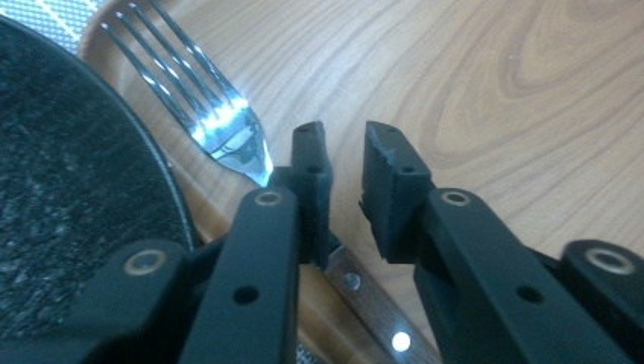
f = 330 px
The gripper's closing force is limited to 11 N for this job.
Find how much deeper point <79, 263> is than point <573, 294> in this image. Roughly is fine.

About 46 millimetres

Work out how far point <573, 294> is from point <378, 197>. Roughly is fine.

About 47 millimetres

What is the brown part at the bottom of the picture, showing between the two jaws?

A brown handle with metal rivets

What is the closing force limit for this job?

11 N

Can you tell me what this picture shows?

A dark two-jawed gripper is over a metal fork on a wood-grain surface, with a dark, speckled, round-edged object on the left.

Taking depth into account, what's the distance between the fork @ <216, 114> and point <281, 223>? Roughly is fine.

About 70 millimetres

